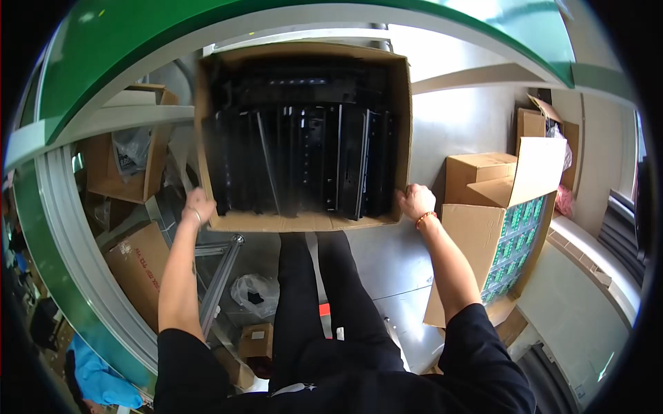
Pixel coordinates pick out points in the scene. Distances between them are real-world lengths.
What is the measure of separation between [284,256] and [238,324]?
3.351 ft

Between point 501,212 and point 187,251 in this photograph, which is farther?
point 501,212

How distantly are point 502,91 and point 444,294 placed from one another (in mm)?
1253

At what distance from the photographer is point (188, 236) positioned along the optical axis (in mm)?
320

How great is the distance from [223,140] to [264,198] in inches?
6.87

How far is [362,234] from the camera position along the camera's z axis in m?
1.110

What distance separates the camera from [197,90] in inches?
13.48

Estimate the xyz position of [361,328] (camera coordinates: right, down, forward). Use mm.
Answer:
(88, 321, 502)

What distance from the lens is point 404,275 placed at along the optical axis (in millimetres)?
1273

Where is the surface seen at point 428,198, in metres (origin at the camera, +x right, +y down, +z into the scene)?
(0.225, -0.023, 0.439)

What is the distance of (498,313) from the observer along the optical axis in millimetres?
877

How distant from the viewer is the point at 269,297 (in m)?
1.067

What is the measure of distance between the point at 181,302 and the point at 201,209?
0.642ft

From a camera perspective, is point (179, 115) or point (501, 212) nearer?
point (179, 115)

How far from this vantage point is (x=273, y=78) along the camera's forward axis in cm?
38.7

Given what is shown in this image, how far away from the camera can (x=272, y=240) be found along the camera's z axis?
1019mm

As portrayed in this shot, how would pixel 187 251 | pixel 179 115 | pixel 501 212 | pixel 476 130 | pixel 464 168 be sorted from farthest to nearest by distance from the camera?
pixel 476 130
pixel 464 168
pixel 501 212
pixel 179 115
pixel 187 251

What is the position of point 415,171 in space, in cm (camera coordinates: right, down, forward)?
(42.0, -18.1, 95.4)

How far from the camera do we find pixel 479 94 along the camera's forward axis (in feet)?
2.630

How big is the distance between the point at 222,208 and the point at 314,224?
0.241 metres

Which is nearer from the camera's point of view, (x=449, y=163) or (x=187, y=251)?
(x=187, y=251)

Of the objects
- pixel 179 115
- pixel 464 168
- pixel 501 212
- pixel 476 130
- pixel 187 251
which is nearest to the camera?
pixel 187 251

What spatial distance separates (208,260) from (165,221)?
1.402 feet
